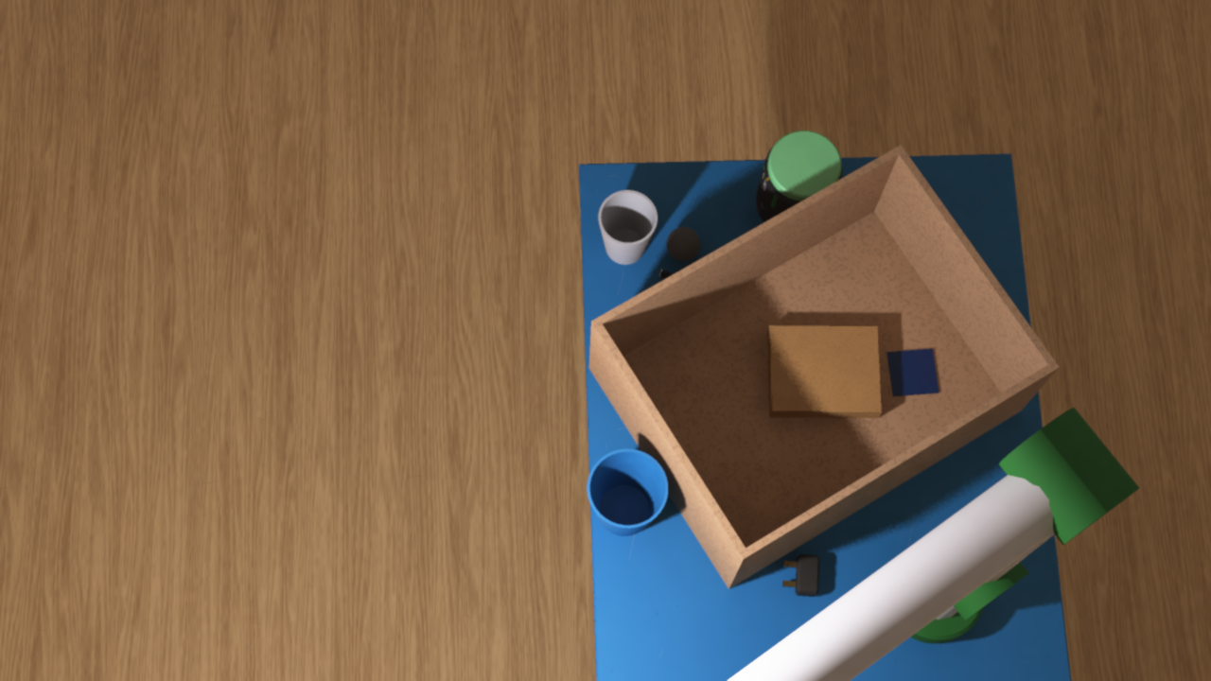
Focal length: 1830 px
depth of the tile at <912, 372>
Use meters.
About 2.11 m from the camera.
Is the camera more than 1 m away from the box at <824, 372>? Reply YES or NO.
YES
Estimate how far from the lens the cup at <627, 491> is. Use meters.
It's roughly 2.06 m from the lens.
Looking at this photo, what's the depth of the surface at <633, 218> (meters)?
The surface at <633, 218> sits about 2.14 m away.
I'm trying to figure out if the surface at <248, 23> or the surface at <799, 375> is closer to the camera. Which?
Going with the surface at <799, 375>.
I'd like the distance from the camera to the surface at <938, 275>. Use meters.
About 2.10 m from the camera.
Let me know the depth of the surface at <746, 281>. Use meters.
2.13 m from the camera.
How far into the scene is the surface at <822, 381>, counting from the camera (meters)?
Looks like 2.08 m.
